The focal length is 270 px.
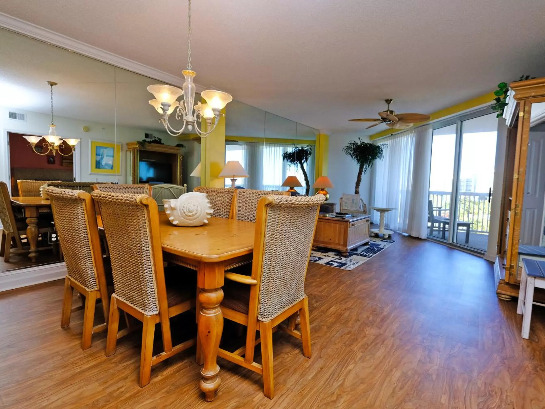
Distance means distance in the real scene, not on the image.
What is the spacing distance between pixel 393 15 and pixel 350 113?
125 inches

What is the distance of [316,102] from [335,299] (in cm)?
342

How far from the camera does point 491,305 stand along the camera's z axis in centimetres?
239

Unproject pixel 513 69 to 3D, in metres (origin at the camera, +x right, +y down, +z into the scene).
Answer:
(2.78, -1.55, 3.03)

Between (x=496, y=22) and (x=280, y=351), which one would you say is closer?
(x=280, y=351)

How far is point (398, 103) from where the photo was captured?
4.47 m

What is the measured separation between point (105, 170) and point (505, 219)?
4949 millimetres

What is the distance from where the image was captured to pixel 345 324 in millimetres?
2027

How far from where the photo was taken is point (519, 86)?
90.0 inches

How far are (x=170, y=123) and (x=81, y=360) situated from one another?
3288mm

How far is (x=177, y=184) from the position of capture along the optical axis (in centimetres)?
400

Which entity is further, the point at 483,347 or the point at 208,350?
the point at 483,347

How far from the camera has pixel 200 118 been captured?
377cm

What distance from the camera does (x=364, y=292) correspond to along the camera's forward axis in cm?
263

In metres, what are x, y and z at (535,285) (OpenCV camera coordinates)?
(1.88, 0.58, 1.88)

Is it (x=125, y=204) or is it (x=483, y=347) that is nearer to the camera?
(x=125, y=204)

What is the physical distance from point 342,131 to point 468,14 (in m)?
5.17

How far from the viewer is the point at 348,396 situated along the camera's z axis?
133 centimetres

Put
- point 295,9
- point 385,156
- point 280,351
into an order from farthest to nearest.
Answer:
point 385,156 > point 295,9 > point 280,351

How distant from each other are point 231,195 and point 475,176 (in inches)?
167

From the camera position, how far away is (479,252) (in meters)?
4.14

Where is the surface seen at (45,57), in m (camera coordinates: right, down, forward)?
(-2.25, -1.46, 2.71)

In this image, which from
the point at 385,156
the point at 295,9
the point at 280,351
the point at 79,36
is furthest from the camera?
the point at 385,156
